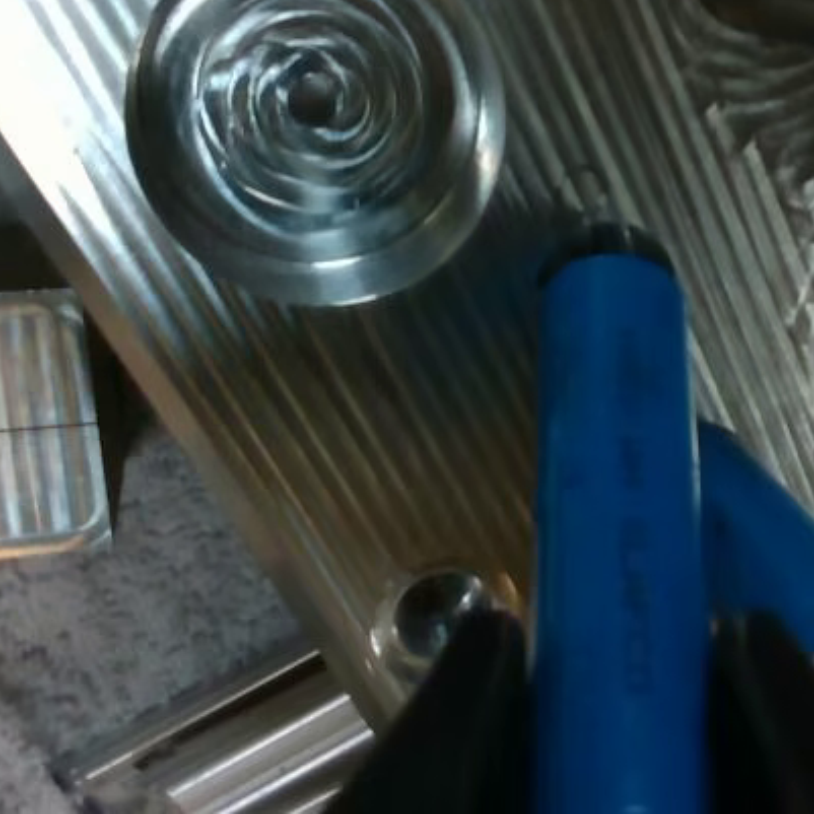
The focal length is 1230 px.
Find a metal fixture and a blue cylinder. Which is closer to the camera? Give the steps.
Metal fixture: at (315, 88), depth ≈ 14.1 cm
Blue cylinder: at (622, 630), depth ≈ 10.2 cm
Depths: 10.2 < 14.1
Closer to the camera: blue cylinder
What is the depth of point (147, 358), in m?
0.142
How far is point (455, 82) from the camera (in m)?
0.141
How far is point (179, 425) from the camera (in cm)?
14.6
